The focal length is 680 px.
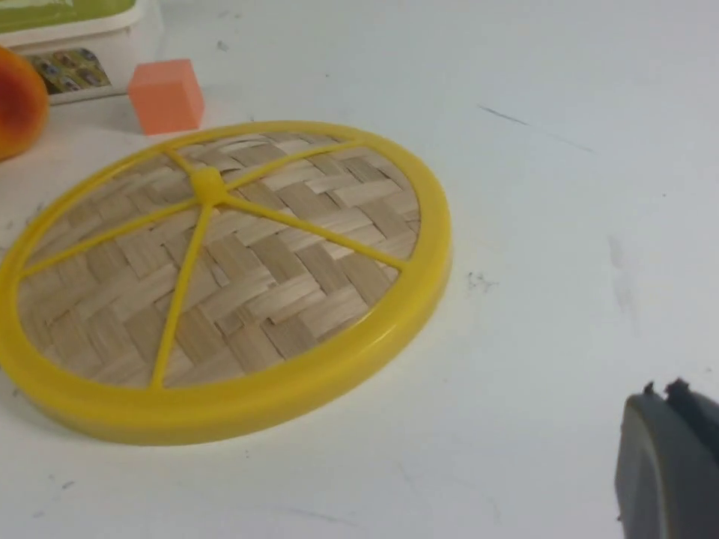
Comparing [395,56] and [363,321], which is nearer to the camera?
[363,321]

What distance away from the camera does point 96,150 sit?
448mm

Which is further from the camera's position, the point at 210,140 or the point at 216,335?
the point at 210,140

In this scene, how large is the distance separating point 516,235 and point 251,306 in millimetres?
139

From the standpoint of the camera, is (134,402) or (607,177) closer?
(134,402)

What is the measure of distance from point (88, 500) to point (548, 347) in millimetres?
193

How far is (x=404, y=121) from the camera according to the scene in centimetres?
42.8

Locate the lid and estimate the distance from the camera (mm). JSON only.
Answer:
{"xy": [222, 278], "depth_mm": 298}

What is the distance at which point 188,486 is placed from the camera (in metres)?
0.261

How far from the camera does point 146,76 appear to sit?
43.8 centimetres

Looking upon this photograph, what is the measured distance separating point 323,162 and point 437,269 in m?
0.094

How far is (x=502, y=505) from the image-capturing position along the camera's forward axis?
23.8 centimetres

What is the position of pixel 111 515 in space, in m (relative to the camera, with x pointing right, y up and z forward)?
(-0.092, -0.092, 0.257)

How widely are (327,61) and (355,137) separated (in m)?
0.148

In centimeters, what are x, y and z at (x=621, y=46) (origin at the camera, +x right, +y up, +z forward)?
(17.9, 15.3, 46.2)

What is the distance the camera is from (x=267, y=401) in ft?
0.865

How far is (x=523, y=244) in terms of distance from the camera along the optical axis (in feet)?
1.092

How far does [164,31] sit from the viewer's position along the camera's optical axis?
57.6cm
